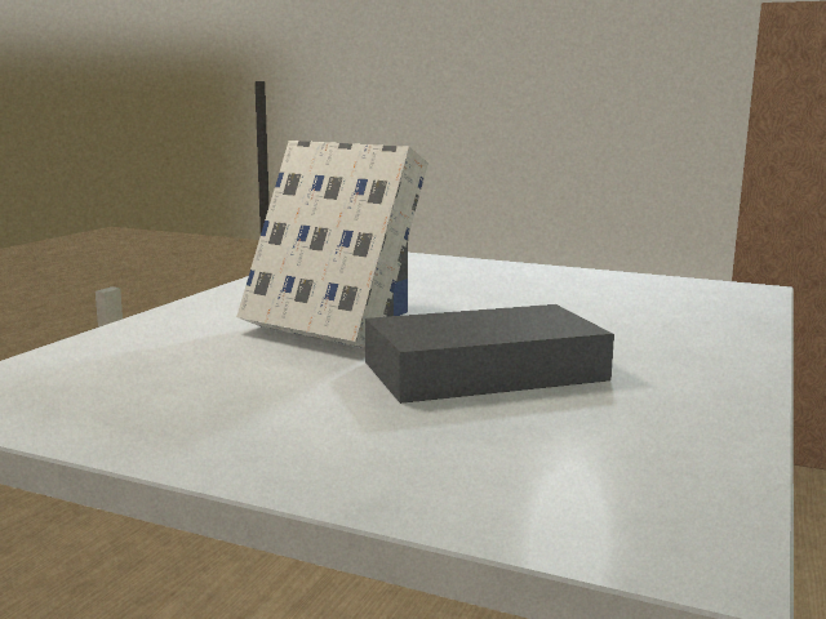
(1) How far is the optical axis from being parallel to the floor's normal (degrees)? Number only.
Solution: 75
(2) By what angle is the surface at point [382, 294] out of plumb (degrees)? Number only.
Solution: 0
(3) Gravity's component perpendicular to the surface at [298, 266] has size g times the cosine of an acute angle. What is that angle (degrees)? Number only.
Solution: 63
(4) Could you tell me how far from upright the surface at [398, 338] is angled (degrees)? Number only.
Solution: 89
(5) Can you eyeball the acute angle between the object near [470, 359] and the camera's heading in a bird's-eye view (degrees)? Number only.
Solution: 72
